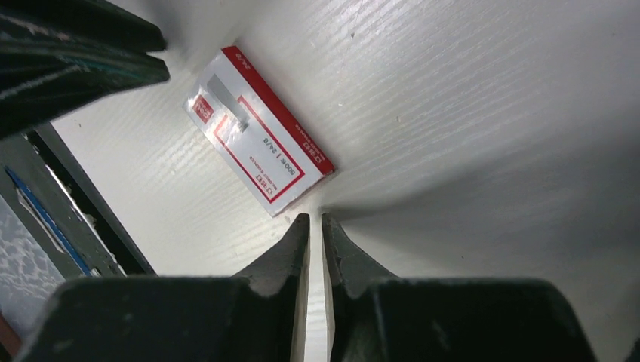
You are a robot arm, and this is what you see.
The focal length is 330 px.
In the gripper's forward direction, the gap from the tips to the white-and-red box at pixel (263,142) measures 2.0 centimeters.
Measured sideways from the fingers, the position of the white-and-red box is 2.2 centimeters to the left.
